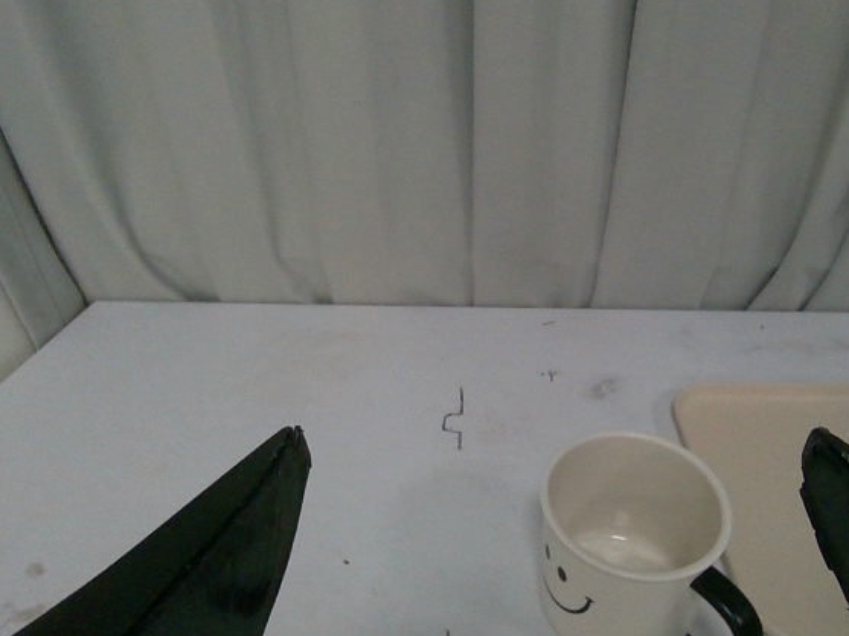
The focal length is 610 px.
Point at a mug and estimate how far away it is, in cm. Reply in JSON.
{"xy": [634, 508], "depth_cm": 37.0}
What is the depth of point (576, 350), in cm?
55.9
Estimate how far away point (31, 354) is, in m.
0.564
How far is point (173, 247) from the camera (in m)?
0.582
